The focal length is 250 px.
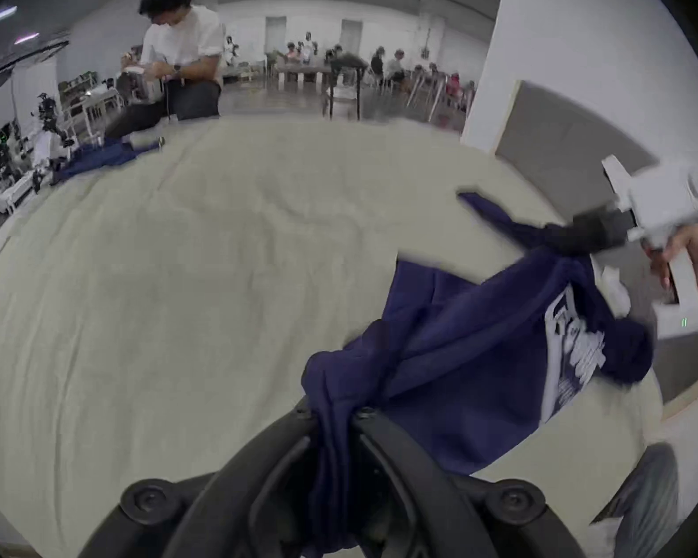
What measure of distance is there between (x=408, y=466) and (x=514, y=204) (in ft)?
2.257

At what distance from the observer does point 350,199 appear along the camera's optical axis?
0.392m

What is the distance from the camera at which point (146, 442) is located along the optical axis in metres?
0.134

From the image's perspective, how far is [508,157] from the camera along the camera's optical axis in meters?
0.835

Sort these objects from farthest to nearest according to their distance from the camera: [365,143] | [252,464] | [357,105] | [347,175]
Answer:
[357,105]
[365,143]
[347,175]
[252,464]

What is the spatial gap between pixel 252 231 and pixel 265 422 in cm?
23.1

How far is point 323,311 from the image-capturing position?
0.824 ft

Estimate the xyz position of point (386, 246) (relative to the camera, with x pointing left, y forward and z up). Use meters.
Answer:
(-0.050, 0.331, 0.043)

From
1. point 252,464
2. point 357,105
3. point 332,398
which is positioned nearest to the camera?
point 252,464

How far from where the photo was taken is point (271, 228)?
31.9cm

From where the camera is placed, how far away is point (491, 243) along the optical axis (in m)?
0.394

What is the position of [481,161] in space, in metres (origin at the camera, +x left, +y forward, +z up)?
(-0.457, 0.737, 0.406)

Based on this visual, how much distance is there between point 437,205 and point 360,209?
0.160 m

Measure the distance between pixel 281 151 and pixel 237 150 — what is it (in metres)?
0.103

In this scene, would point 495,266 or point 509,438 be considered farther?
point 495,266

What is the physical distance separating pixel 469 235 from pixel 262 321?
349mm

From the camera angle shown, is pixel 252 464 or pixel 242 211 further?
pixel 242 211

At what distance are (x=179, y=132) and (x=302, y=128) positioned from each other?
0.399 meters

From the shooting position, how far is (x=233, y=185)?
378 mm

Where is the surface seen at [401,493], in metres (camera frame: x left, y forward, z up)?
(-0.015, 0.050, -0.057)

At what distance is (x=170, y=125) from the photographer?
0.655m

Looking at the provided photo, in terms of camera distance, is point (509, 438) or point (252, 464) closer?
point (252, 464)

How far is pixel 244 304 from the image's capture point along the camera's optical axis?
0.786 feet
